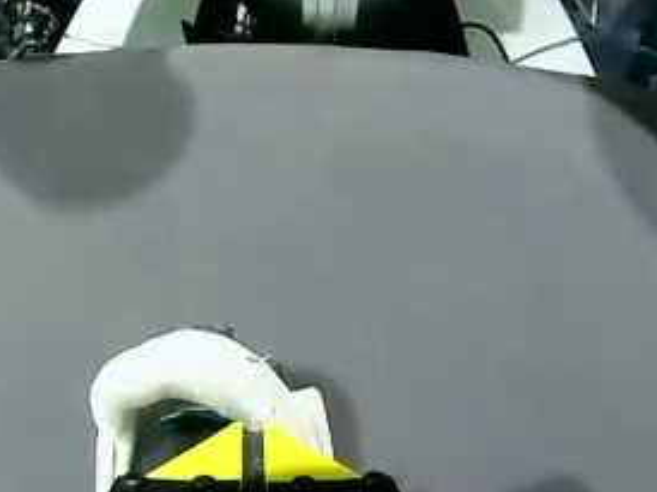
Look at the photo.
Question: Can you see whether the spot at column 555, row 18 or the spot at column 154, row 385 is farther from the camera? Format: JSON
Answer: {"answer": "spot at column 555, row 18"}

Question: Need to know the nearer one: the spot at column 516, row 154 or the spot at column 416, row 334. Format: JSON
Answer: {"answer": "spot at column 416, row 334"}

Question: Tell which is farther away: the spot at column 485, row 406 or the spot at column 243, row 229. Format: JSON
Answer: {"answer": "spot at column 243, row 229"}

